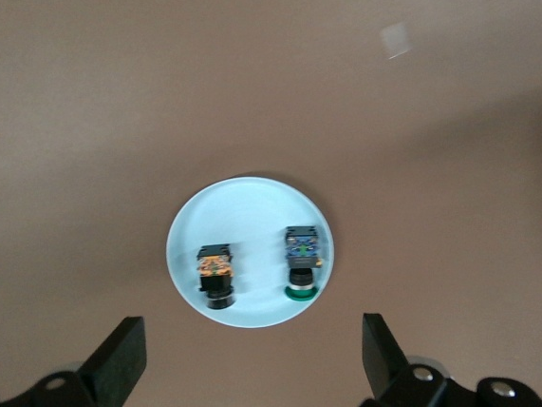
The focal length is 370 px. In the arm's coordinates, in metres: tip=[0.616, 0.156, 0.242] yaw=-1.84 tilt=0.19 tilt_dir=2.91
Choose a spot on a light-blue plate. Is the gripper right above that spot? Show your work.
Light-blue plate: pixel (243, 212)
Spot straight below the gripper: (267, 179)
Gap right in the image ~ -0.028 m
Gap up in the image ~ -0.041 m
Image right, in the arm's axes = (cos(yaw), sin(yaw)) = (cos(-1.84), sin(-1.84)) = (-0.266, -0.964)
Image up, in the arm's axes = (-sin(yaw), cos(yaw)) = (0.964, -0.266)
Move = gap right * image right + gap up * image up = -0.028 * (-0.266, -0.964) + (-0.041) * (0.964, -0.266) = (-0.032, 0.038) m
Goal = tip + move = (0.616, 0.156) + (-0.032, 0.038) = (0.584, 0.194) m
Length of the move = sqrt((-0.032)**2 + 0.038**2) = 0.050 m
Lined up (within 0.02 m)? 0.050 >= 0.02, so no
